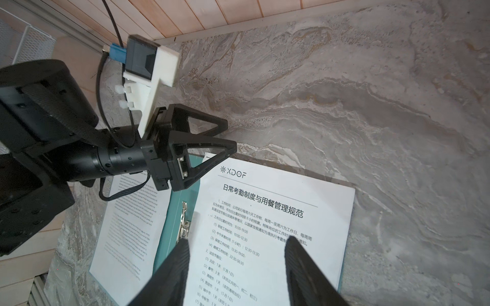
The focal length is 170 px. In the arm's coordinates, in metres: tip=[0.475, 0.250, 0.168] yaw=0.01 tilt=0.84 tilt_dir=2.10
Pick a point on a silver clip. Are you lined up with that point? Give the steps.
Silver clip: pixel (184, 225)
Spot straight below the gripper: (287, 217)
Error right in the picture ≈ -0.172 m
Error up in the picture ≈ -0.021 m
Picture right, in the arm's axes = (cos(yaw), sin(yaw)) = (cos(0.01), sin(0.01)) = (1.000, 0.010)
Picture up, in the arm's axes = (-sin(yaw), cos(yaw)) = (-0.010, 1.000)
Move = error right * picture right + error up * picture up = -0.172 * (1.000, 0.010) + (-0.021) * (-0.010, 1.000) = (-0.172, -0.023) m
Goal = tip + move = (0.475, 0.250) + (-0.172, -0.023) = (0.303, 0.227) m
Length of the move = sqrt((-0.172)^2 + (-0.023)^2) = 0.174 m
Lined up (within 0.02 m)? 0.174 >= 0.02, so no
